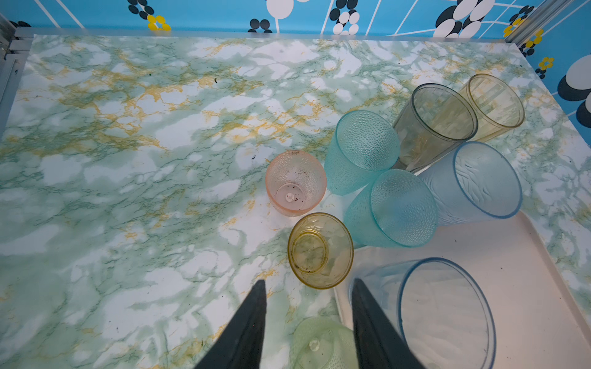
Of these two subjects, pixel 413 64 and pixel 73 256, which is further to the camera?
pixel 413 64

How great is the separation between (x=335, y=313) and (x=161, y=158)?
0.320m

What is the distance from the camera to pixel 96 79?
0.327 meters

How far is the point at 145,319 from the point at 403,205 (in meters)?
0.315

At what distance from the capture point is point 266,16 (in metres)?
0.438

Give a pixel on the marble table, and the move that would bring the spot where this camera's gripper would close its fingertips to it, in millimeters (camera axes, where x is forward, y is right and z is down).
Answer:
[128, 160], offset (200, -256, -65)

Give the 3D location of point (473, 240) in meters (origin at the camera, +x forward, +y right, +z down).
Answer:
(0.347, 0.277, 0.111)

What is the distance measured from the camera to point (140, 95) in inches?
13.08

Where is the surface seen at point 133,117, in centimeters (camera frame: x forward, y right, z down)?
(31.7, -27.0, -7.7)

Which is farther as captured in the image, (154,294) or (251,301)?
(154,294)

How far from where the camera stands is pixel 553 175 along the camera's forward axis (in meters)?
0.441

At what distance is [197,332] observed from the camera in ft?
0.788

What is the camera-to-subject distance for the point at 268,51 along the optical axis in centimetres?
41.8

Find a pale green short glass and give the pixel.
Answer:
(319, 343)

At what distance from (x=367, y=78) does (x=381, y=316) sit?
1.471ft

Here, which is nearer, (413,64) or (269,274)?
(269,274)

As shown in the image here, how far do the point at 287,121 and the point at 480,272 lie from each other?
39.1cm

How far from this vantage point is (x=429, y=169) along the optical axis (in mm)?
264

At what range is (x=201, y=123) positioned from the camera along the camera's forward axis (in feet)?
1.098
